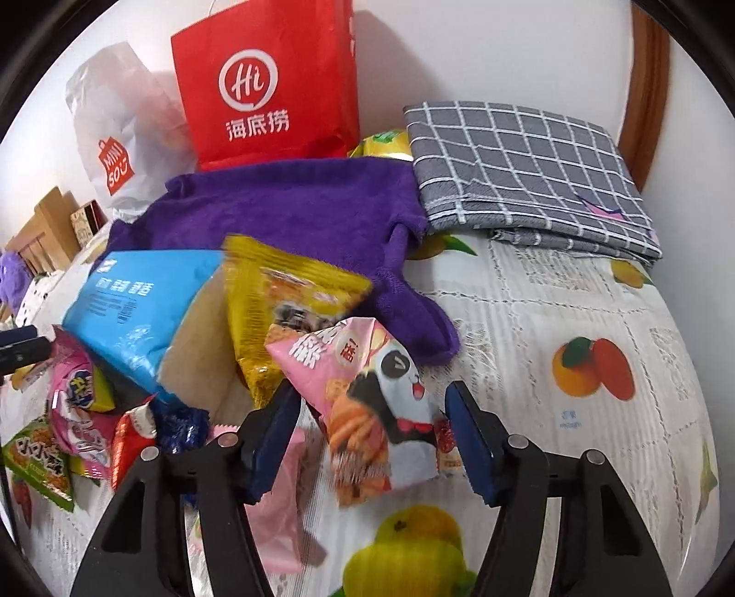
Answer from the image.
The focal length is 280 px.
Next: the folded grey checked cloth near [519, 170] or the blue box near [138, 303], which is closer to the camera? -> The blue box is closer to the camera.
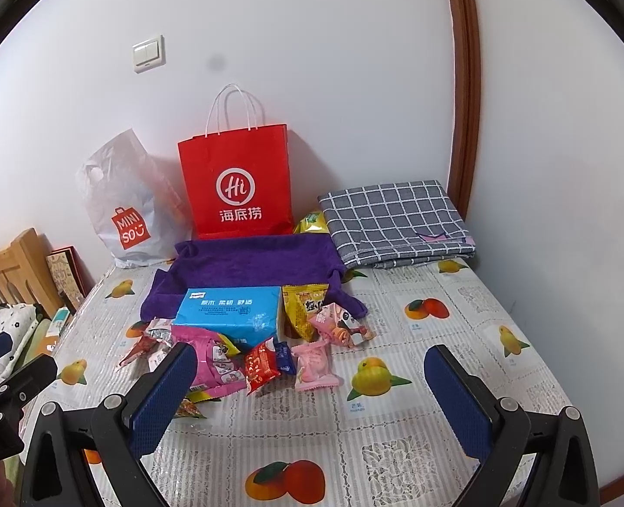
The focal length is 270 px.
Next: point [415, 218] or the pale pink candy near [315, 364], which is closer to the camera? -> The pale pink candy near [315, 364] is closer to the camera.
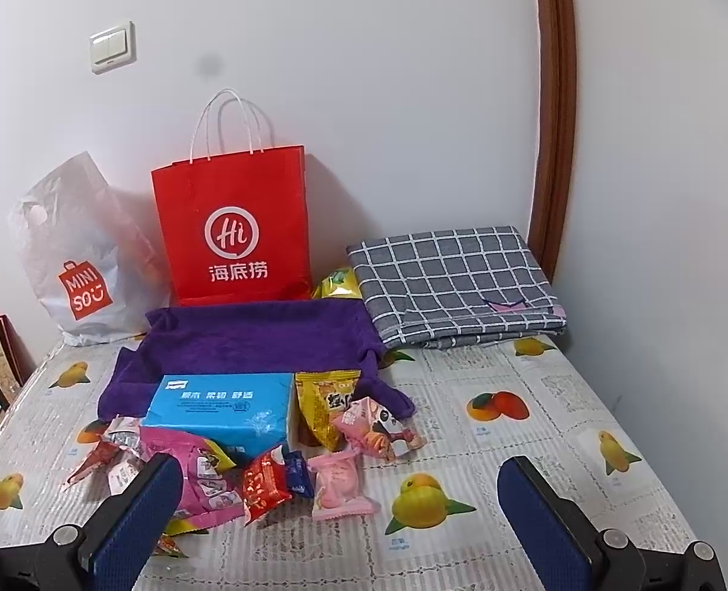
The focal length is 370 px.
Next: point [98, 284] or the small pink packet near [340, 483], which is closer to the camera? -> The small pink packet near [340, 483] is closer to the camera.
